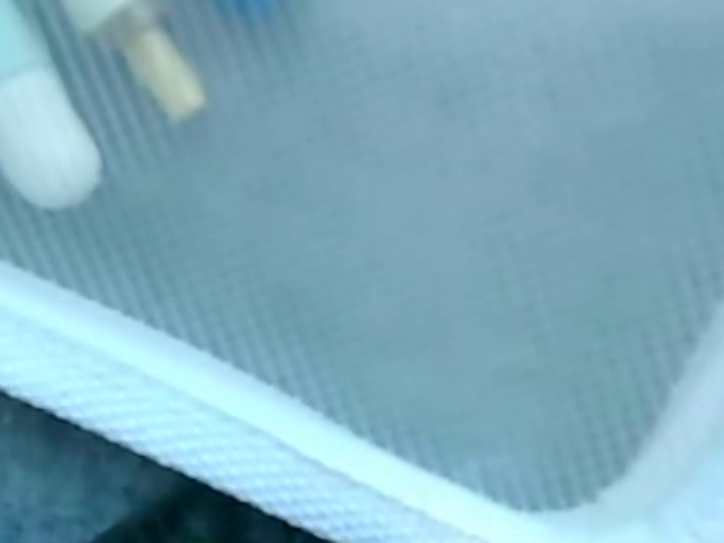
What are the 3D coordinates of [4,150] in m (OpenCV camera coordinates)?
(-0.043, -0.015, 0.105)

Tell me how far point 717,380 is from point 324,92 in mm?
62

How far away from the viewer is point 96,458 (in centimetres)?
11.5

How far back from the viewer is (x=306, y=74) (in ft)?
0.37

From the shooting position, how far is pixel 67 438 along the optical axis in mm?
115

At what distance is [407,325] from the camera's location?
0.11 m

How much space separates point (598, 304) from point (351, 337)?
0.03m

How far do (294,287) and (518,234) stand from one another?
0.03 meters

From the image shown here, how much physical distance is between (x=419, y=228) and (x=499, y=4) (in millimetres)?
29

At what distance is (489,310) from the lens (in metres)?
0.12

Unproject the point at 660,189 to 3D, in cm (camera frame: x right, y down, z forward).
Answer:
(3.7, -1.0, 11.5)

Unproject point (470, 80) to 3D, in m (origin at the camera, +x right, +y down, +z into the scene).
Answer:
(0.013, -0.024, 0.113)

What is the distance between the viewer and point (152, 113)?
11.1cm

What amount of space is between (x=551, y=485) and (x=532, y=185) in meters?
0.04

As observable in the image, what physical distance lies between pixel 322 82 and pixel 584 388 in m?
0.05

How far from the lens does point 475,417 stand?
0.377ft

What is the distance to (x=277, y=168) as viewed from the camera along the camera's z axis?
11.2cm

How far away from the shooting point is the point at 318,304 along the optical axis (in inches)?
4.47
